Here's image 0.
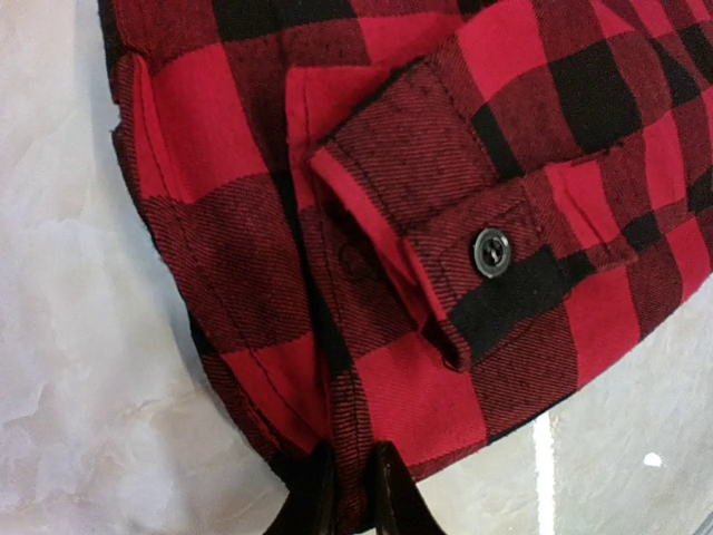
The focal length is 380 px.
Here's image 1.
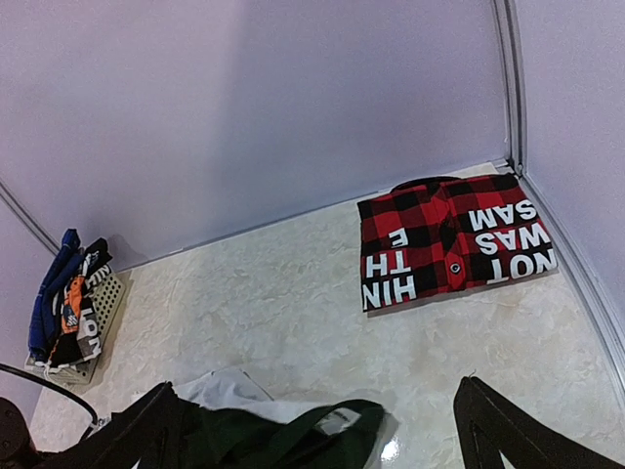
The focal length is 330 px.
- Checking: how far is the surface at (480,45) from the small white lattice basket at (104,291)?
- As the crow flies, the surface at (480,45) to the small white lattice basket at (104,291) is 90.0 cm.
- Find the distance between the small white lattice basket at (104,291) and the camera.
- In this image, the depth of the small white lattice basket at (104,291) is roughly 65.2 cm.
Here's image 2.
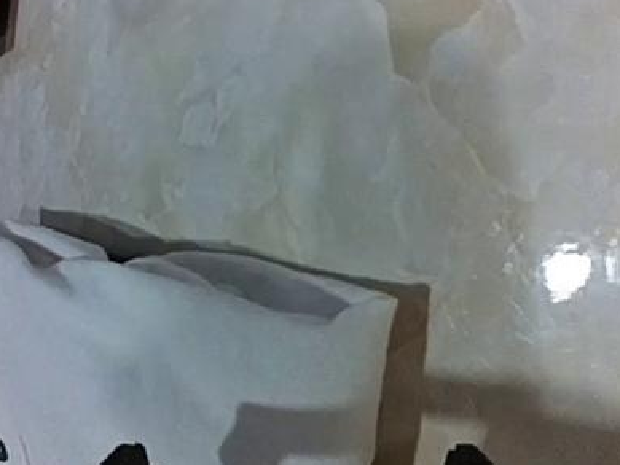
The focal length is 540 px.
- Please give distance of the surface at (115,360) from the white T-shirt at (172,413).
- The Euclidean distance from the surface at (115,360) to the white T-shirt at (172,413) measures 2.3 cm.
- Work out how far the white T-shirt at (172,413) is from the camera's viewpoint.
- The camera's distance to the white T-shirt at (172,413) comes out to 12.0 cm.
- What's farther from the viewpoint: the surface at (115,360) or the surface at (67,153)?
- Of the surface at (115,360) and the surface at (67,153), the more distant from the viewpoint is the surface at (67,153).
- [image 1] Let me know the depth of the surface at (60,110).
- The depth at the surface at (60,110) is 51.5 cm.
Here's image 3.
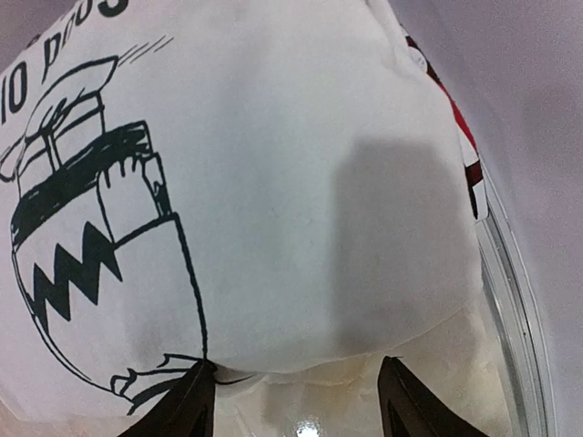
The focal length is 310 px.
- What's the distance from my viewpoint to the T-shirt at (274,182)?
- The range from the camera to the T-shirt at (274,182) is 8.9 cm.
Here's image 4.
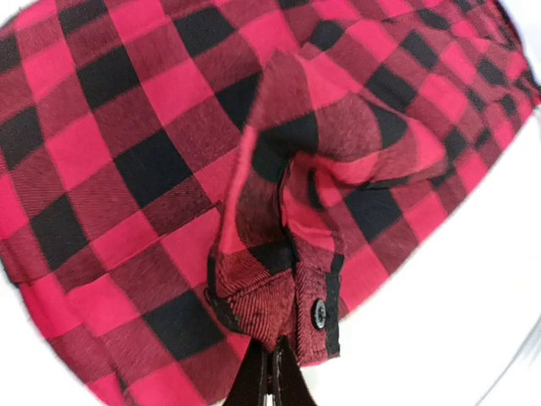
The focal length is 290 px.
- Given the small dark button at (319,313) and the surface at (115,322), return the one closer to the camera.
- Comparing the small dark button at (319,313) and the surface at (115,322), the smaller distance from the camera belongs to the small dark button at (319,313).
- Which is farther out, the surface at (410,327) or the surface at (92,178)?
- Of the pair the surface at (410,327) and the surface at (92,178), the one farther out is the surface at (410,327).
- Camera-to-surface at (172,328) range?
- From where the picture was taken, the surface at (172,328) is about 15.9 cm away.
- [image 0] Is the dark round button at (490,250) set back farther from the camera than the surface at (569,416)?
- No
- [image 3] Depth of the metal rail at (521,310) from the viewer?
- The range from the camera to the metal rail at (521,310) is 16.7 cm.
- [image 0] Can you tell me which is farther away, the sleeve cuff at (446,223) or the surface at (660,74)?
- Between the sleeve cuff at (446,223) and the surface at (660,74), the more distant from the lens is the surface at (660,74).
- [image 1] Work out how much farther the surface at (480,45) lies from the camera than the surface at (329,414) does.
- Along the optical axis, the surface at (480,45) is offset behind the surface at (329,414) by 10.5 cm.
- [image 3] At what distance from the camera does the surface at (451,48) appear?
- The z-distance from the camera to the surface at (451,48) is 17.7 cm.
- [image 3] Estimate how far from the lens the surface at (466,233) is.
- The camera sees the surface at (466,233) at a depth of 9.9 cm.
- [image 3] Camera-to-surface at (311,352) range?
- The camera's distance to the surface at (311,352) comes out to 9.9 cm.
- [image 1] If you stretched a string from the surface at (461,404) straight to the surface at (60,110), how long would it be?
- The direct distance between the surface at (461,404) and the surface at (60,110) works out to 77.4 cm.
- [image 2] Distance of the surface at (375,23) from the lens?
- The camera sees the surface at (375,23) at a depth of 11.8 cm.
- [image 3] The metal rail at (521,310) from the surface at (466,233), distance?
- The metal rail at (521,310) and the surface at (466,233) are 13.1 cm apart.
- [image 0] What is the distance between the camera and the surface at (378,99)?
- The depth at the surface at (378,99) is 8.1 cm.
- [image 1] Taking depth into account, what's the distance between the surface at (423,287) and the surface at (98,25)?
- A string stretched from the surface at (423,287) to the surface at (98,25) would measure 66.7 cm.
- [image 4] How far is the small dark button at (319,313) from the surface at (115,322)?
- The estimated distance from the surface at (115,322) to the small dark button at (319,313) is 12.6 cm.
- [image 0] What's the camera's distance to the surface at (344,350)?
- The camera sees the surface at (344,350) at a depth of 8.6 cm.
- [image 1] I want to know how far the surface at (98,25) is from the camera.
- The camera is separated from the surface at (98,25) by 41.3 cm.
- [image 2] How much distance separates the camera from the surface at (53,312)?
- In camera coordinates, the surface at (53,312) has a depth of 14.6 cm.
